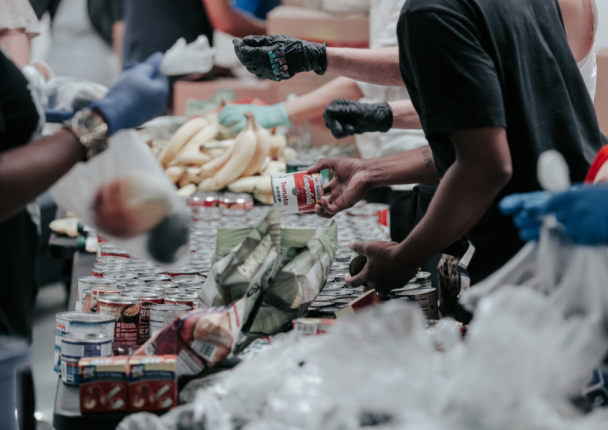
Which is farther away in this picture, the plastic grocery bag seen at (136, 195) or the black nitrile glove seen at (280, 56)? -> The black nitrile glove.
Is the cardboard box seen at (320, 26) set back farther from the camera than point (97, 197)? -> Yes.
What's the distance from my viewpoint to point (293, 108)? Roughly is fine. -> 2.9 metres.
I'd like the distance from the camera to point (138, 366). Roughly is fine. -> 1.2 metres.
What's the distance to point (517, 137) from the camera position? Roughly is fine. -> 1.4 metres.
